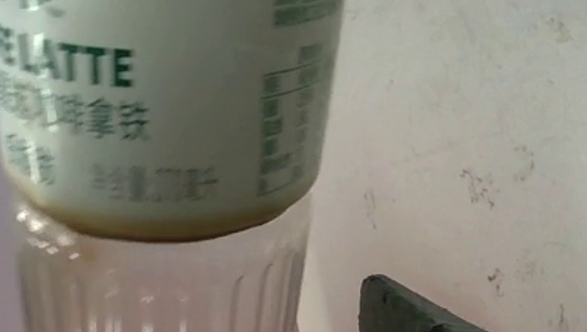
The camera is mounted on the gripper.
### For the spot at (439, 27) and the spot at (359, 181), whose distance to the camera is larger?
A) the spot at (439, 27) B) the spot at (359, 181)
B

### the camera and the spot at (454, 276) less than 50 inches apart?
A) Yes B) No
A

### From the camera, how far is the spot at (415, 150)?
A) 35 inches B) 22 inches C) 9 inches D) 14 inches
B

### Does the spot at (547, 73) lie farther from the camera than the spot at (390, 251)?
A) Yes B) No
B

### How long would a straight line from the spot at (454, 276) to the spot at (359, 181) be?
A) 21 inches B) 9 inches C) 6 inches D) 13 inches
C

